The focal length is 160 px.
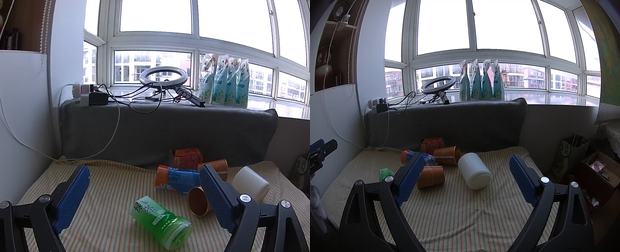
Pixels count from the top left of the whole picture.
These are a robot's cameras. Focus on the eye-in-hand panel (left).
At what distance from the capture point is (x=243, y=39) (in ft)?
3.633

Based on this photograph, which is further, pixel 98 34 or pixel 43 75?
pixel 98 34

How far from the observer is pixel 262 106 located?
116.0cm

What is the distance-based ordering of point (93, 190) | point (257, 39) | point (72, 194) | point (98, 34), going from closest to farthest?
point (72, 194) → point (93, 190) → point (98, 34) → point (257, 39)

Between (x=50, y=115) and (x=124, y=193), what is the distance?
395 mm

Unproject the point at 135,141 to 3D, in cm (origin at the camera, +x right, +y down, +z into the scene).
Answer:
(-6.1, 4.9, 49.7)

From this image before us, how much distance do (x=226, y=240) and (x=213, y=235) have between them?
3.1cm

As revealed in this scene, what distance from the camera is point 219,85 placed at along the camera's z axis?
64.1 cm

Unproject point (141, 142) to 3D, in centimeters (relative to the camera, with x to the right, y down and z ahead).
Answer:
(-4.3, 5.3, 49.9)

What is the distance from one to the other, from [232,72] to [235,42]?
2.582ft

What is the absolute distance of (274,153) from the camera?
54.3 cm

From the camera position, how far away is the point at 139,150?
1.662 feet

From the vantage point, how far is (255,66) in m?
1.170

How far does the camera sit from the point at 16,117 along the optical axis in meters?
0.315

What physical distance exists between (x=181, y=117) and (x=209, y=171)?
0.391 meters

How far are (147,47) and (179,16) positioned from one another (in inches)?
15.44

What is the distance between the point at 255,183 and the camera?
312 millimetres

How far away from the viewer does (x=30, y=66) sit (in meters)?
0.346

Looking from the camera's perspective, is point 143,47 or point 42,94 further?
point 143,47

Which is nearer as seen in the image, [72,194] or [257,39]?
[72,194]

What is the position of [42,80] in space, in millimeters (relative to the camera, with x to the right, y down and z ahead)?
(-379, -154, 418)

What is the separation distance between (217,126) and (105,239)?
456mm

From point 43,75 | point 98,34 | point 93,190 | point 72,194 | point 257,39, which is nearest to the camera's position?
point 72,194
